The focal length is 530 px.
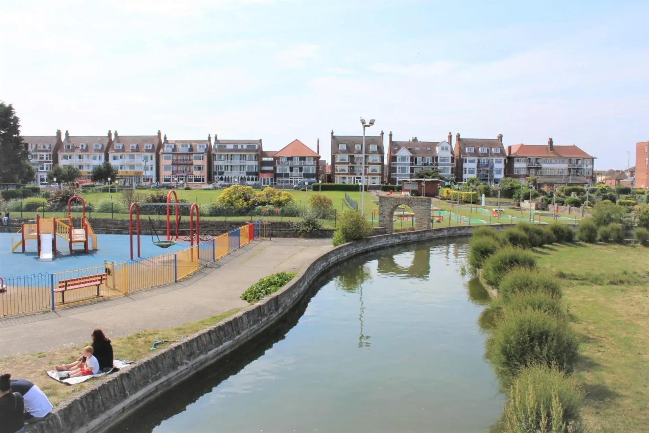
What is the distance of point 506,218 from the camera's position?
2052 inches

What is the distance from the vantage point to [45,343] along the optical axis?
41.1ft

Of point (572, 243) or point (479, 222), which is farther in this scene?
point (479, 222)

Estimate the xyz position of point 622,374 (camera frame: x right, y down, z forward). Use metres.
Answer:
(6.83, 3.63, 12.20)

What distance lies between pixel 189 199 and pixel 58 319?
43002 millimetres

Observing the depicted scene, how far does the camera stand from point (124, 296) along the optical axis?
686 inches

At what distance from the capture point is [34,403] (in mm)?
8641

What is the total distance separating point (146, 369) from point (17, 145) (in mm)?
69840

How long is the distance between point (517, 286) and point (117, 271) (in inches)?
526

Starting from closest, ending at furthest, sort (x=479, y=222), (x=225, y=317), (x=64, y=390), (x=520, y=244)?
1. (x=64, y=390)
2. (x=225, y=317)
3. (x=520, y=244)
4. (x=479, y=222)

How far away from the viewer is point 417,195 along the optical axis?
71062mm

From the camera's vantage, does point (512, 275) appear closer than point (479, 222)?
Yes

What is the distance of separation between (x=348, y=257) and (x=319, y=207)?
35.0 ft

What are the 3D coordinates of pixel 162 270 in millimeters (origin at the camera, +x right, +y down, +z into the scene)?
(-6184, 2048, 20328)

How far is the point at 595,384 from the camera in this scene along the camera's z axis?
1177 centimetres

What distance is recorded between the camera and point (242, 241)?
102 ft

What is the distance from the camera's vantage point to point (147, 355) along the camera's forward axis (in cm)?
1191

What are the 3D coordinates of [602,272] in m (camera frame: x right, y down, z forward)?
(13.14, 2.66, 25.09)

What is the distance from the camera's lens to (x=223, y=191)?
43781 mm

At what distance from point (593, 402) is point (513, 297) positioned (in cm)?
496

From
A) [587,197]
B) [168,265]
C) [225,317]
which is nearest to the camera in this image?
[225,317]

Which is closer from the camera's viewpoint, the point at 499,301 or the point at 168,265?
the point at 499,301

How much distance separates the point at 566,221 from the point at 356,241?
2673 centimetres
